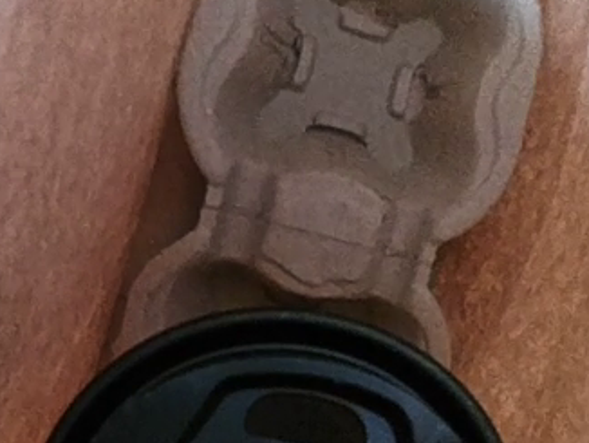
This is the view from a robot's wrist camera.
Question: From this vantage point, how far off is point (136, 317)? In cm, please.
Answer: about 16.5 cm

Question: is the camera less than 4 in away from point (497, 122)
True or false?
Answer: false

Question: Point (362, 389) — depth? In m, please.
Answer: about 0.084 m

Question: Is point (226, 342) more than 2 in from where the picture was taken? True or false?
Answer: true

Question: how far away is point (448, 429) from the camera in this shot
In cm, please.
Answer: about 8.4 cm

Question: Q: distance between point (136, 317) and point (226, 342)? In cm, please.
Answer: about 8.5 cm

